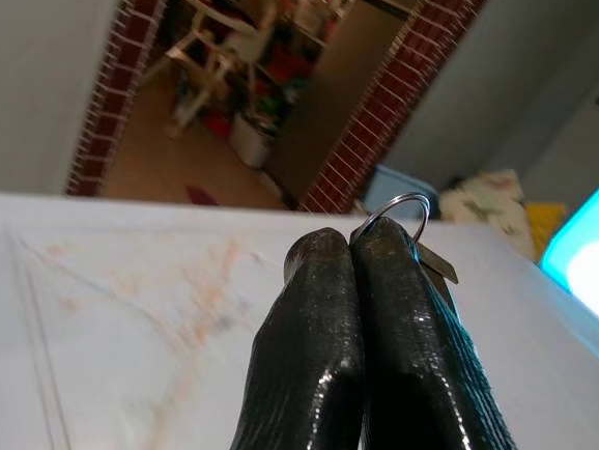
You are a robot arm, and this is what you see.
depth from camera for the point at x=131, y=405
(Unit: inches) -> 7.4 inches
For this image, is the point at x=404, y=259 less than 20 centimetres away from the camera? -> yes
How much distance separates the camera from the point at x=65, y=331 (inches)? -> 8.0 inches
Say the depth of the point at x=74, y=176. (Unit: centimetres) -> 85.4 centimetres
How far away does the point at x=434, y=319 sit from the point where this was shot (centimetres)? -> 6.3 centimetres
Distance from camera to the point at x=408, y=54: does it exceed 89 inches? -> no
